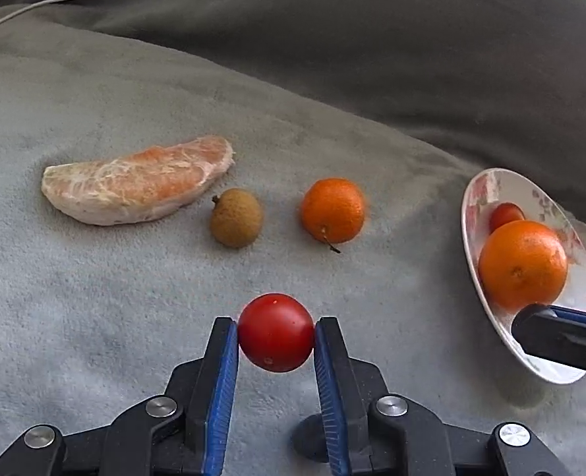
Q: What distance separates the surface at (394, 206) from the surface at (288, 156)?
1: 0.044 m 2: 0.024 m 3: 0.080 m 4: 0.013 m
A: 3: 0.080 m
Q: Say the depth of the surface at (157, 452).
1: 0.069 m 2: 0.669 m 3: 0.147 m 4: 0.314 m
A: 1: 0.069 m
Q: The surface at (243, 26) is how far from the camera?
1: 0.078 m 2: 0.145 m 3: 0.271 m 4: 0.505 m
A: 3: 0.271 m
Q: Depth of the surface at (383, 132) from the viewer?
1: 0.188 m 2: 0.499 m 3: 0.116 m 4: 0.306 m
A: 4: 0.306 m
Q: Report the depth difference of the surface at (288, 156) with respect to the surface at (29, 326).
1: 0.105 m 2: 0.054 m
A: 1: 0.105 m
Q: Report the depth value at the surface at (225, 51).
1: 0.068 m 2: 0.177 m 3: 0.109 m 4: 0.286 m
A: 4: 0.286 m
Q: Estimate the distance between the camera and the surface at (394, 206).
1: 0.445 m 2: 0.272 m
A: 2: 0.272 m
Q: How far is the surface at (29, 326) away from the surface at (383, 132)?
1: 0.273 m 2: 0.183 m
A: 1: 0.273 m
